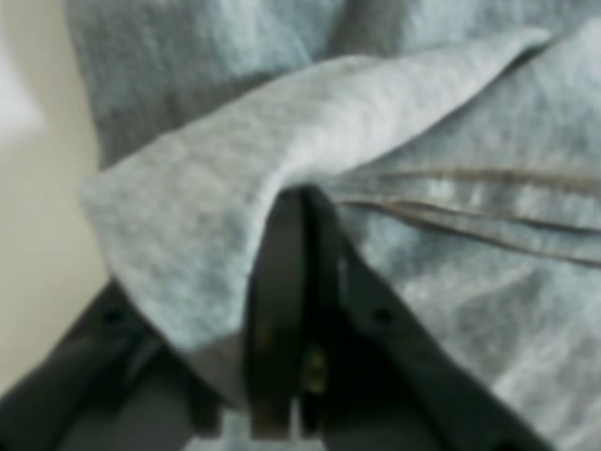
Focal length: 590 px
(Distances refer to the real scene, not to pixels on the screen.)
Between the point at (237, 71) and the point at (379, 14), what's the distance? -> 3.4 cm
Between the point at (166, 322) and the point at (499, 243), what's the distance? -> 8.3 cm
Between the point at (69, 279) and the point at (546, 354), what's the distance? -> 11.3 cm
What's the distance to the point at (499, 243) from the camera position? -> 13.8 cm
